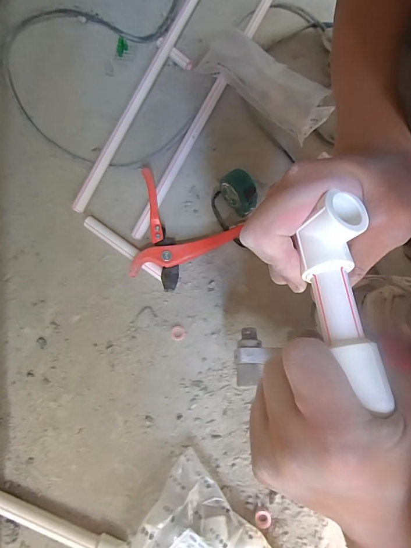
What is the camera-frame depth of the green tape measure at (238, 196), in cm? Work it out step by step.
Edges: (226, 173), (253, 209)
Physical span across the line of sight ≈ 7.4 cm
Apparent span = √((253 − 226)² + (209 − 173)²) = 45 px
Focal length ≈ 320 px
Distance from the camera = focal length × physical span / apparent span = 320 × 7.4 / 45 = 52.6 cm
